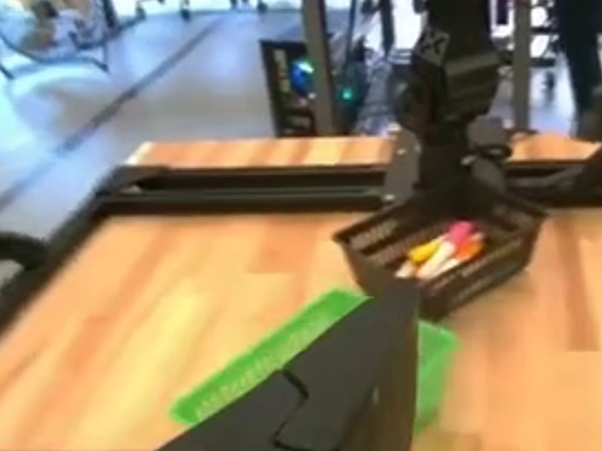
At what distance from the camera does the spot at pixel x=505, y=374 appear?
roughly 50.6 cm
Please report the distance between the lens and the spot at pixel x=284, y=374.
roughly 7.6 cm
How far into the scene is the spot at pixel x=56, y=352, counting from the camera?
roughly 62.5 cm
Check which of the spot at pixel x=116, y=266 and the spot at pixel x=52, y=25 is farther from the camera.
the spot at pixel x=52, y=25
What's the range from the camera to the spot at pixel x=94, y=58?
roughly 448.8 cm
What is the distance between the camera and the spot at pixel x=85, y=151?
roughly 331.5 cm
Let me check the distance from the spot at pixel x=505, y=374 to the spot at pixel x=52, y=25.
roughly 449.9 cm
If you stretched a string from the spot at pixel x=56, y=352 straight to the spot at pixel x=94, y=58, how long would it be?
roughly 413.2 cm
